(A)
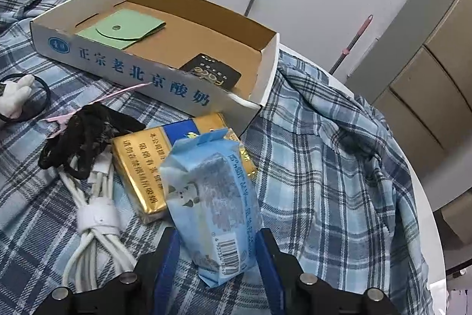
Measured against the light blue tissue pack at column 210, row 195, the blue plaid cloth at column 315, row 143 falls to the right in the image.
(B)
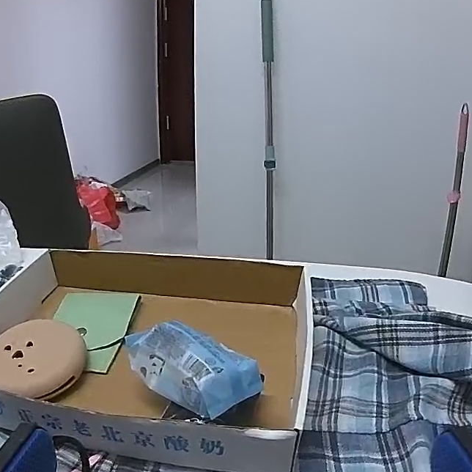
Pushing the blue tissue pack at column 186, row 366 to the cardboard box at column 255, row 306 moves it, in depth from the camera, farther
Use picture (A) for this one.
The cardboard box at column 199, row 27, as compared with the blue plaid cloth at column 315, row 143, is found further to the left in the image.
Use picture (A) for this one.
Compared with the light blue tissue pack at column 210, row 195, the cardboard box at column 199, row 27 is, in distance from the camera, farther.
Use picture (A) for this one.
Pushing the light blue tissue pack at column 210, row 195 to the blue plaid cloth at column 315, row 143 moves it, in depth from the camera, farther
